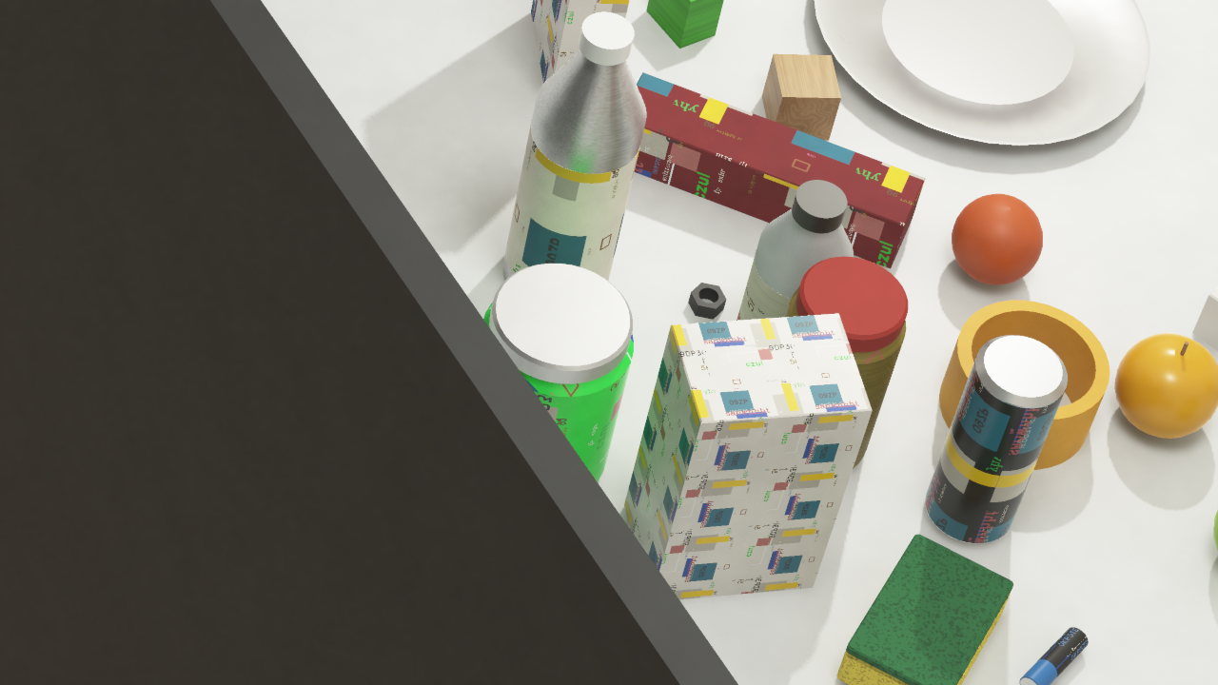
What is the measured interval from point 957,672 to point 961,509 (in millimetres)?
117

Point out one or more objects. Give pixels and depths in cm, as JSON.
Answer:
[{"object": "block", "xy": [802, 93], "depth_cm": 218.6}, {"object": "nut", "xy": [708, 294], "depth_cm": 210.7}]

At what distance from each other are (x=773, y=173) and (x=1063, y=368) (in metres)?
0.275

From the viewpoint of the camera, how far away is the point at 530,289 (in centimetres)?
192.5

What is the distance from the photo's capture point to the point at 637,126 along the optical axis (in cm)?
198.6

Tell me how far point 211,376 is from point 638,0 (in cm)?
74.8

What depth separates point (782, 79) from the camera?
2192 mm

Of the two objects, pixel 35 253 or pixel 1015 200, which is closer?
pixel 35 253

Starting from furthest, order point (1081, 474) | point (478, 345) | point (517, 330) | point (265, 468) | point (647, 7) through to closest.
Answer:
1. point (647, 7)
2. point (1081, 474)
3. point (517, 330)
4. point (265, 468)
5. point (478, 345)

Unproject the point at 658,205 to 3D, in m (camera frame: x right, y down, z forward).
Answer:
(0.031, -0.085, 2.156)

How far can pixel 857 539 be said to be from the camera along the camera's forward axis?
6.579 feet

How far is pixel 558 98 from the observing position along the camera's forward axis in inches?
77.72

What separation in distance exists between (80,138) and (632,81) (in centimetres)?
42.2

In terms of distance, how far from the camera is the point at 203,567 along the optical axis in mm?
1691

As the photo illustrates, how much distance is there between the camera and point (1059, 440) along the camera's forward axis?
2045 millimetres

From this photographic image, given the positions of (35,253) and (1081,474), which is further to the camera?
(1081,474)

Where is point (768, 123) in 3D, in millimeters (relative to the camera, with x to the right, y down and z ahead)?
(100, -137, 2160)

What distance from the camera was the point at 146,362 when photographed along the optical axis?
65.80 inches
